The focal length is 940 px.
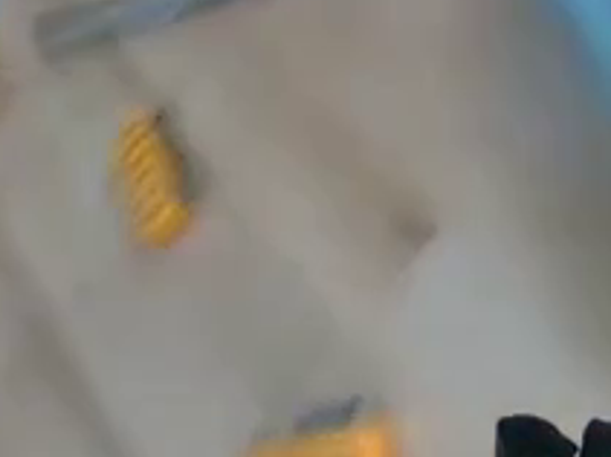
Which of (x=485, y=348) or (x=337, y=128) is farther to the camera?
(x=337, y=128)

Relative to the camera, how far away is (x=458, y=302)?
25.6 centimetres

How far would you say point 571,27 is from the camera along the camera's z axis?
25.9 cm

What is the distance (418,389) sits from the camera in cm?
25.6

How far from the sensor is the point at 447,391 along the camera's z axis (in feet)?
0.818

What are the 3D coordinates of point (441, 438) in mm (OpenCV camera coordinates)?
(36, 56, 246)

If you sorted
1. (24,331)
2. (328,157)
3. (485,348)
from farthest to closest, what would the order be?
(24,331)
(328,157)
(485,348)

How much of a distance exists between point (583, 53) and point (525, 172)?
3.6 cm

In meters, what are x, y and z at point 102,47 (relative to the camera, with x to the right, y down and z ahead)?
(-0.079, -0.072, 0.414)

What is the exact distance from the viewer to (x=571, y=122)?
0.249 m

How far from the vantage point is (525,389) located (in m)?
0.233

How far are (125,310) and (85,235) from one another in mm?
44

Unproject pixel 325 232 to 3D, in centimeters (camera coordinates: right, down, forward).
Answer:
(0.7, 0.2, 29.8)

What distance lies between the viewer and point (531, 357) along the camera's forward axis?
23.6 cm

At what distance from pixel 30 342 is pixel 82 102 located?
3.92 inches

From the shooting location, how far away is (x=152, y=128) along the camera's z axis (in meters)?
0.361

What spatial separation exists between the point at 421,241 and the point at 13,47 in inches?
10.35

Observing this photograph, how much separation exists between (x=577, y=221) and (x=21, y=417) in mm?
231

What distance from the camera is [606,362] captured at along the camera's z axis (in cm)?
22.0

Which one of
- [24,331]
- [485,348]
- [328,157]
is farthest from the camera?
[24,331]

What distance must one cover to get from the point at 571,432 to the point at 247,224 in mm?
140

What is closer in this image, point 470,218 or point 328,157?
point 470,218

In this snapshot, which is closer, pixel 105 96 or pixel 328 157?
pixel 328 157
